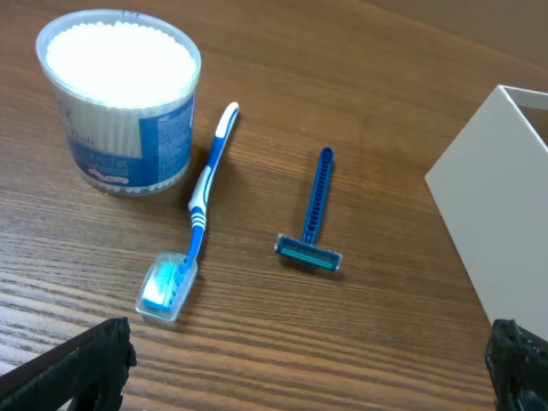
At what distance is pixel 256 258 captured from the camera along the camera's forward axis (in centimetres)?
24.1

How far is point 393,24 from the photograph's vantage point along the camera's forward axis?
51.2 cm

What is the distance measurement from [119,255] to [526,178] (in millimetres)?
254

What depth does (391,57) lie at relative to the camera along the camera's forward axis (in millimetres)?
452

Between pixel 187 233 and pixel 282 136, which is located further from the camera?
pixel 282 136

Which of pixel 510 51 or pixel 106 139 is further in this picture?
pixel 510 51

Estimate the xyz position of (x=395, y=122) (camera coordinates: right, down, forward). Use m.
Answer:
(0.125, -0.085, 0.369)

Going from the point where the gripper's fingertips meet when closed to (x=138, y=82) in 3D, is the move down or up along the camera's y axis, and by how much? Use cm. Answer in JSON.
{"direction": "up", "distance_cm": 9.8}

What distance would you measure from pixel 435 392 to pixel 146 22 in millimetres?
280

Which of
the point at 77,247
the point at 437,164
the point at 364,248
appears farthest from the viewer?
the point at 437,164

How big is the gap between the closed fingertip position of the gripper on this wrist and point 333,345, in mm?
135

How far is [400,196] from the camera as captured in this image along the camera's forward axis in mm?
306

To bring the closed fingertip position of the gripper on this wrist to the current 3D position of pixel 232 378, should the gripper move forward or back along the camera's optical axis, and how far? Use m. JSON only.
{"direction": "forward", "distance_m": 0.101}

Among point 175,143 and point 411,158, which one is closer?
point 175,143

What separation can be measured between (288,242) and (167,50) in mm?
134

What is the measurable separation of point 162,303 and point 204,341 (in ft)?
0.10

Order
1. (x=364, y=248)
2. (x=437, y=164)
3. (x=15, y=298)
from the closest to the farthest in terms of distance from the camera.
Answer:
(x=15, y=298) → (x=364, y=248) → (x=437, y=164)

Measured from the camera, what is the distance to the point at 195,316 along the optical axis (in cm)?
21.1

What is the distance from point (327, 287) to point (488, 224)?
12.6 cm

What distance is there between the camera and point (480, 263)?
10.21 inches

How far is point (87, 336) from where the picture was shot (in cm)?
8.5

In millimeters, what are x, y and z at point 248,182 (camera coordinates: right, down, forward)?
(-18, -17, 278)

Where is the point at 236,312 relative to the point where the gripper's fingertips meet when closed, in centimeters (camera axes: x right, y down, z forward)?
(-3.0, 2.8, 12.3)

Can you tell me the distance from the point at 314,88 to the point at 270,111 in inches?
2.63

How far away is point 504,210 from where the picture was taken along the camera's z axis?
0.24 m

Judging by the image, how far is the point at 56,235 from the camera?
0.731 ft

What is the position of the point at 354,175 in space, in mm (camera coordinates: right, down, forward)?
(68, -26, 308)
